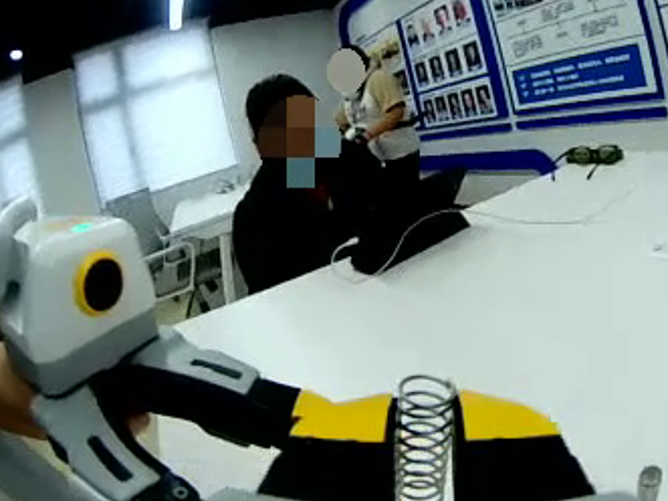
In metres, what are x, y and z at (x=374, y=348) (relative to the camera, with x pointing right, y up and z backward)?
(0.041, -0.107, -0.453)

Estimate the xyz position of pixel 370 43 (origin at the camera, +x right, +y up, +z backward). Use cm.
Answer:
(31.2, 212.7, -400.9)

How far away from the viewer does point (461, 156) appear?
11.202ft

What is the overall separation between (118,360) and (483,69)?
3.148m

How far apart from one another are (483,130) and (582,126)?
37.28 inches

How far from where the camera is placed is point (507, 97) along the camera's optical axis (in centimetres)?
265.5

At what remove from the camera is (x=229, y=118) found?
174.03 inches

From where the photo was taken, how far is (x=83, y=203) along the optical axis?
4.007 metres

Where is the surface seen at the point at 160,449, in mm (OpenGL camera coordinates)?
(-182, -200, -369)

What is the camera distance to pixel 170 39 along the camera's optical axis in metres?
4.043

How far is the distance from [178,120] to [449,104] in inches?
111.59

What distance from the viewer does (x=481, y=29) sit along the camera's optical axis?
8.496 feet

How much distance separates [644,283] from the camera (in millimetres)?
365

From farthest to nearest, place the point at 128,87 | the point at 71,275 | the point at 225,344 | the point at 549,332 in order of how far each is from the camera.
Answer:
the point at 128,87 → the point at 225,344 → the point at 549,332 → the point at 71,275

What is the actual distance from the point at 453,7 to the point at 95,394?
3365mm

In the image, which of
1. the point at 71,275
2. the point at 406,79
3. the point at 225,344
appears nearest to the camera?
the point at 71,275

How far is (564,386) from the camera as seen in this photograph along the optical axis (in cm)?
28.7

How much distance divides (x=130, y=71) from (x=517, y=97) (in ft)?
12.805

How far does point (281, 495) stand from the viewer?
0.214ft

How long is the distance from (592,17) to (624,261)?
215.3cm

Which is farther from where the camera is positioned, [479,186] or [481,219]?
[479,186]

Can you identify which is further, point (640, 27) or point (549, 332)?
point (640, 27)

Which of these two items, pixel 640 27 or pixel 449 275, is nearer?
pixel 449 275
